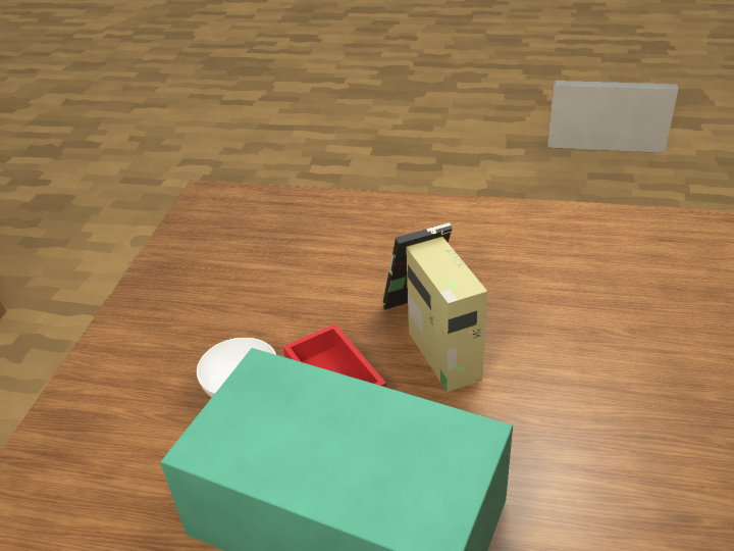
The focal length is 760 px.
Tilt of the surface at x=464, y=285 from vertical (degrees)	90
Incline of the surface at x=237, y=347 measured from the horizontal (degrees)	74
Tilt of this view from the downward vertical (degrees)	51
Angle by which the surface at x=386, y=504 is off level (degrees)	0
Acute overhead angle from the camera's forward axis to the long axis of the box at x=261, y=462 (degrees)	63
